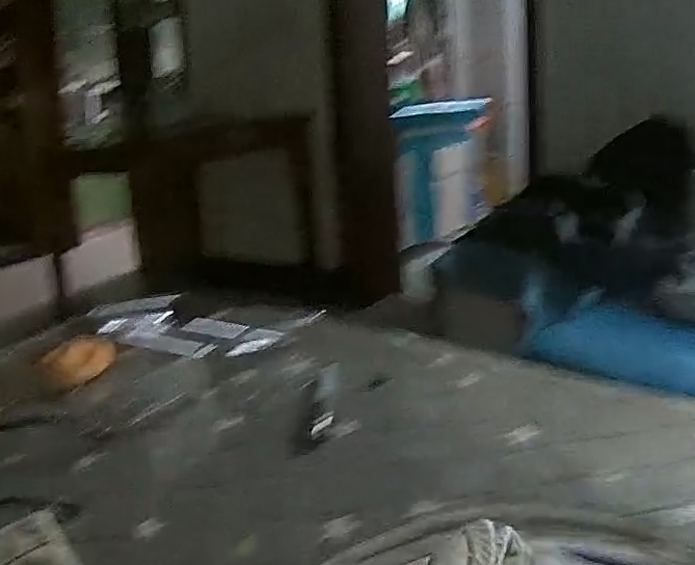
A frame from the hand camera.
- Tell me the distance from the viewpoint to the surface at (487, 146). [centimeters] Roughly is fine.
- The camera is 422 centimeters from the surface at (487, 146).
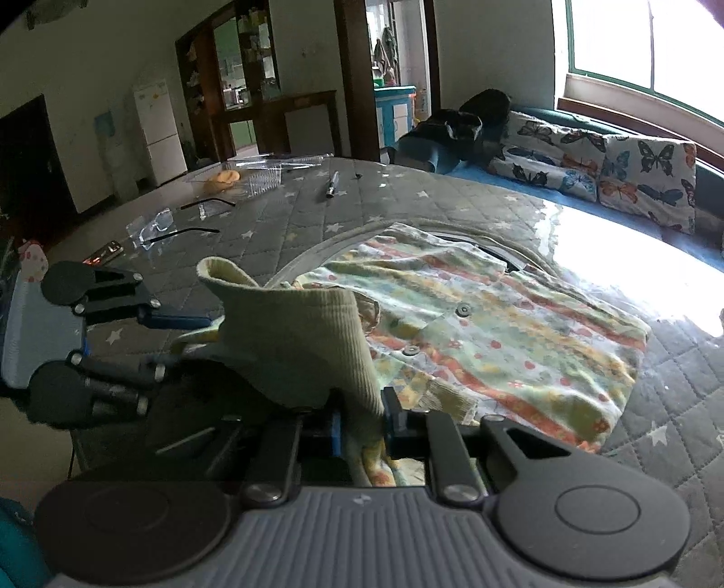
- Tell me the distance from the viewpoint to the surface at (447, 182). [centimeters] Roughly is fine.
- The camera is 56 centimeters from the surface at (447, 182).
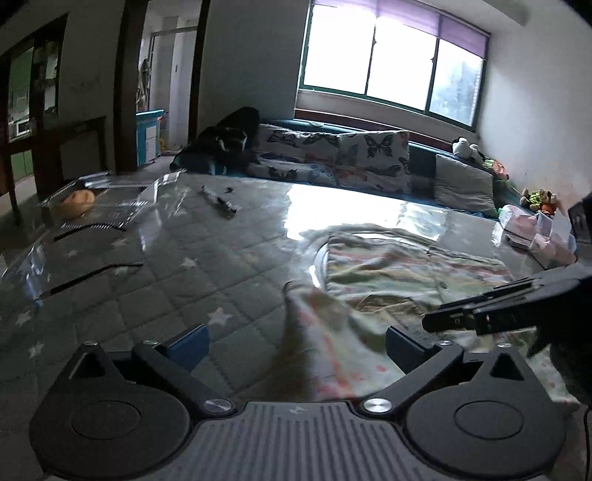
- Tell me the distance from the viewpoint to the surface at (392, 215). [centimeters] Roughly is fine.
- The camera is 53 centimeters from the surface at (392, 215).
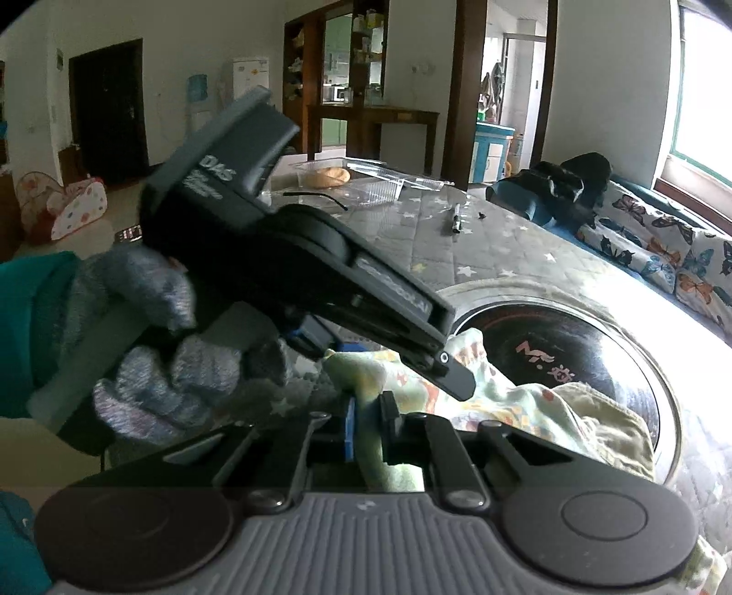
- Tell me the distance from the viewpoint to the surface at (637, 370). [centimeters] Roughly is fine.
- The camera is 27 centimeters from the surface at (637, 370).
